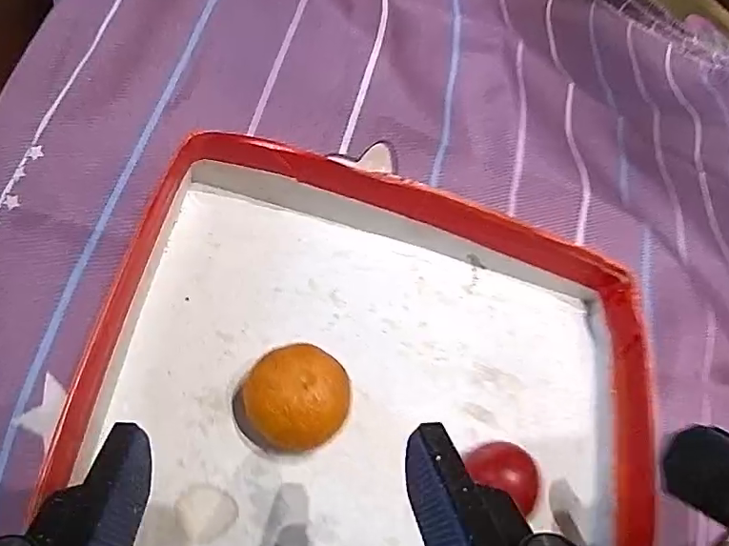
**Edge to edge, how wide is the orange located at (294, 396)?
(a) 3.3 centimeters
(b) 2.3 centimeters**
a

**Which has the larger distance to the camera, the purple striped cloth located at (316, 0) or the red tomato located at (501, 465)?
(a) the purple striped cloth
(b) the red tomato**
a

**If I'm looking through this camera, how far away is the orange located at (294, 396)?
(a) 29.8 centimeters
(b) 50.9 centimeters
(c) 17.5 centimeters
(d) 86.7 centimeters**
c

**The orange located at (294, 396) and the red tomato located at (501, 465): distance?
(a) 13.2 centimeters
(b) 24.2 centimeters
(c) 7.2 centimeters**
c

